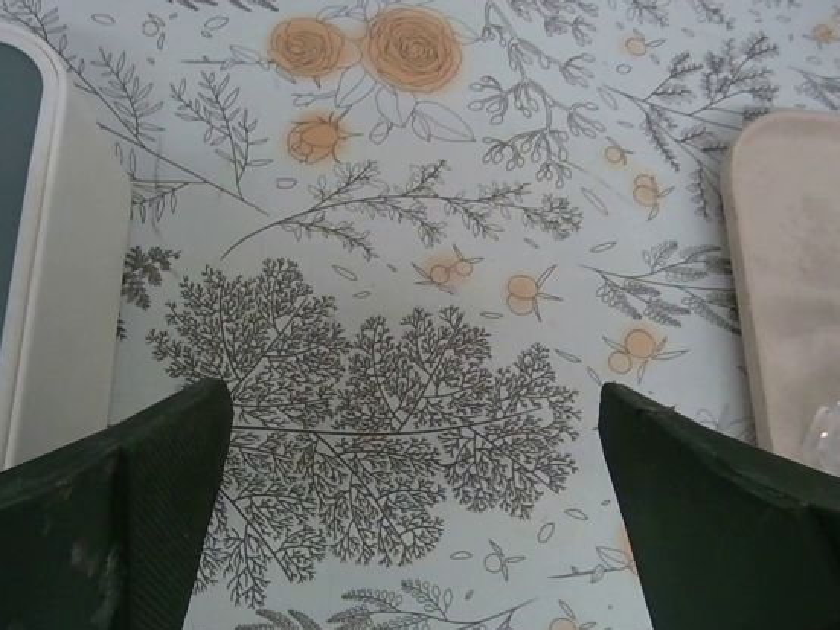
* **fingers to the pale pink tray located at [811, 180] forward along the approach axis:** 12.1 cm
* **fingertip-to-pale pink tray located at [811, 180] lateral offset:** 16.4 cm right
